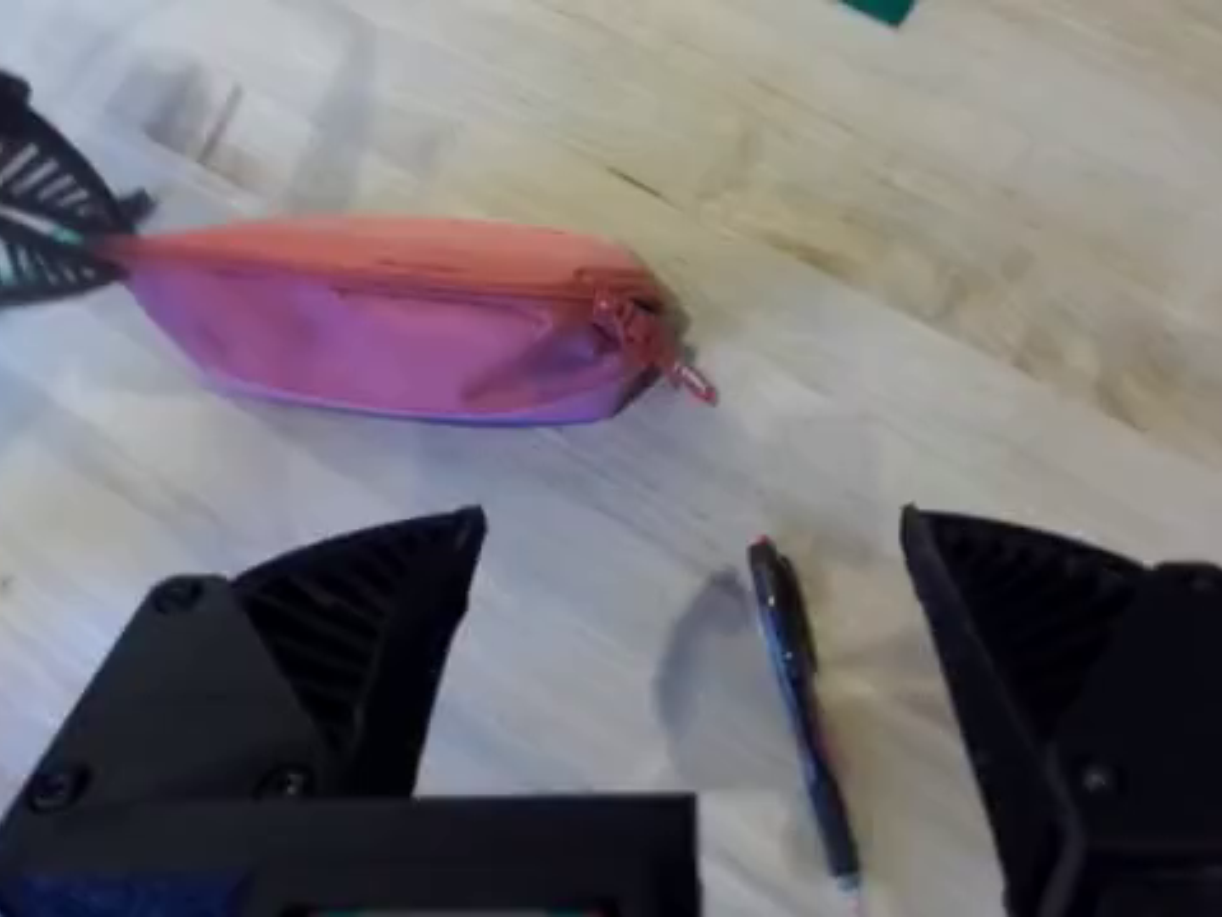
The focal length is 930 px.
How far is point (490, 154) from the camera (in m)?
0.437
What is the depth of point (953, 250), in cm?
38.6
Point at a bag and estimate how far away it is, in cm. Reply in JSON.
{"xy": [439, 319], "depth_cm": 33.8}
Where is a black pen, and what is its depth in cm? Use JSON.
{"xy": [785, 622], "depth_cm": 36.6}
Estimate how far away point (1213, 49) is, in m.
0.379
